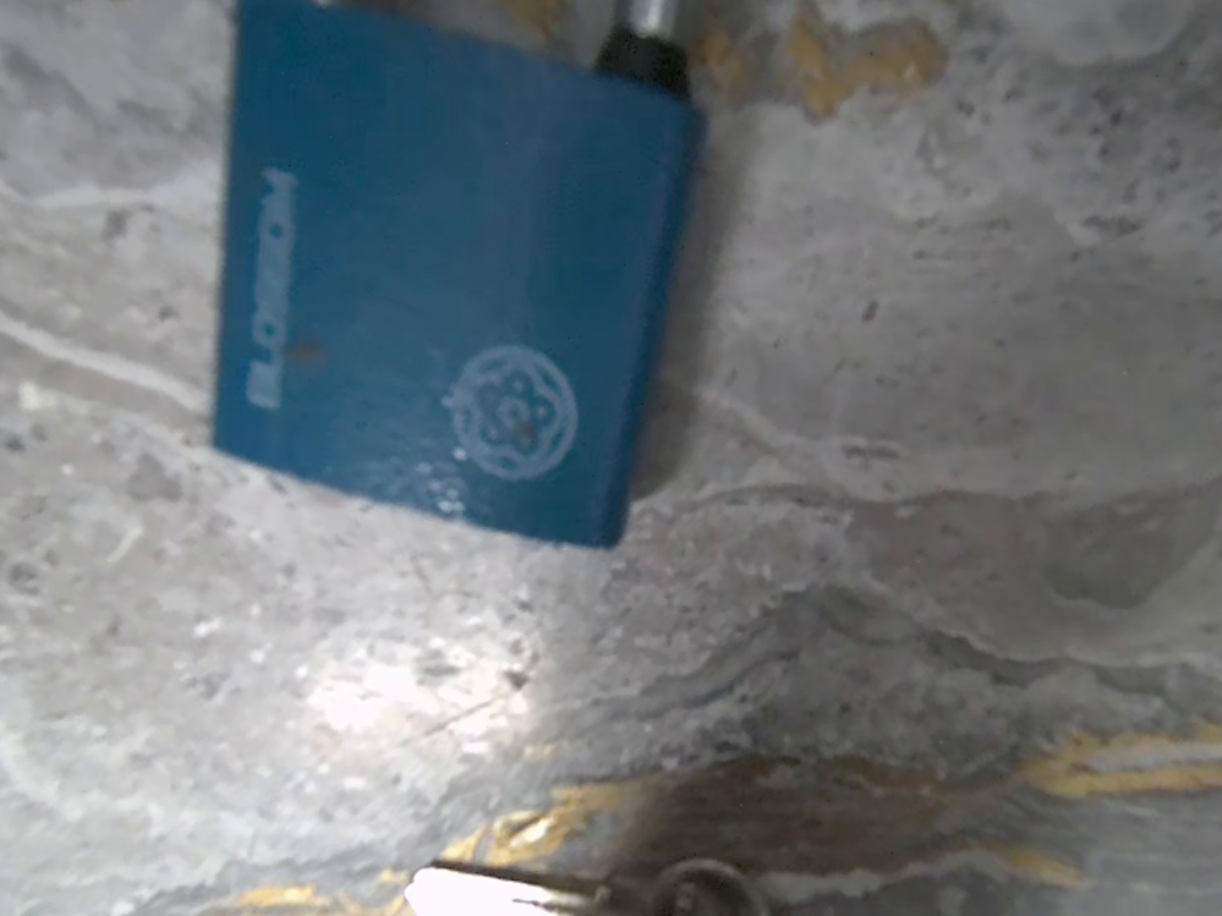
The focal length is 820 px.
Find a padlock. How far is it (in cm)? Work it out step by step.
Position in the image: (456, 197)
Edges: (229, 176), (687, 208)
Size in pixels = sqrt((687 - 229)^2 + (208 - 176)^2) = 459 px
Real size ≈ 3.6 cm
Depth = focal length * real size / size in pixels = 820 * 3.6 / 459 = 6.4 cm
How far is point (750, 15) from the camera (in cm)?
7.0
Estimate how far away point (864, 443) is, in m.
0.080
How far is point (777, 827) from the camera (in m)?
0.092
